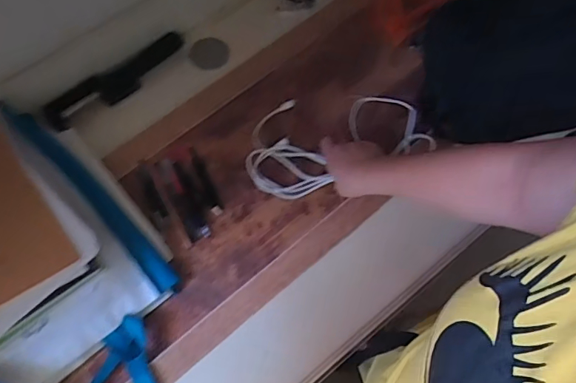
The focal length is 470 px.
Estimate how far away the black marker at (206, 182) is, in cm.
72.0
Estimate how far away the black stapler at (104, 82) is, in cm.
75.9
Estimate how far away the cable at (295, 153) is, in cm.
72.8
